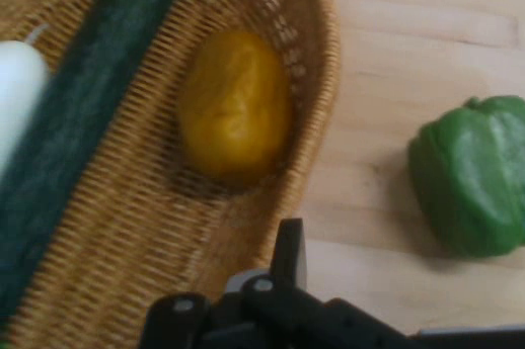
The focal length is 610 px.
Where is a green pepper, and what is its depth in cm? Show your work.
Location: (485, 175)
Opposite edges: (457, 108), (513, 249)
Apparent size = sqrt((513 - 457)^2 + (249 - 108)^2) = 152 px
Physical size: about 7.9 cm
Distance from the camera = focal length * physical size / apparent size = 610 * 7.9 / 152 = 31.7 cm
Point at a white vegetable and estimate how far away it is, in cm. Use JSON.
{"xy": [15, 103], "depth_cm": 33.3}
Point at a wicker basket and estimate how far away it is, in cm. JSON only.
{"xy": [319, 38], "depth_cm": 32.7}
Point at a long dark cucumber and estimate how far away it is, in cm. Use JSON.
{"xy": [90, 89], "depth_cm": 33.7}
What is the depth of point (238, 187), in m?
0.346
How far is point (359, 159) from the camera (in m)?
0.378
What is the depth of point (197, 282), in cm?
34.0
